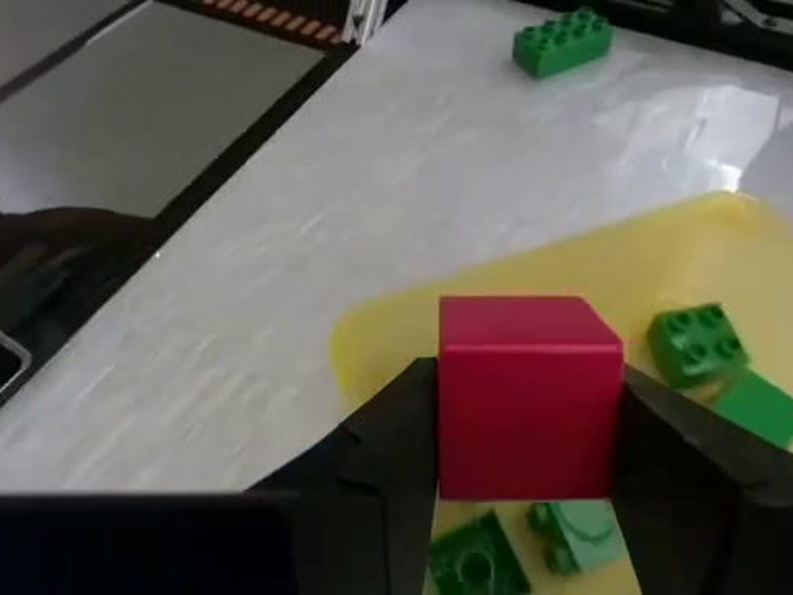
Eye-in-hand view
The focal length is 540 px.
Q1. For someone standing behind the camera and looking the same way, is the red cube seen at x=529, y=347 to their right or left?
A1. right

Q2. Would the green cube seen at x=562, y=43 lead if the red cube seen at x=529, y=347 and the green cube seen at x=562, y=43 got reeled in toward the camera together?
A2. no

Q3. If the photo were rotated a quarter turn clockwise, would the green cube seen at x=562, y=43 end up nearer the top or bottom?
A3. bottom

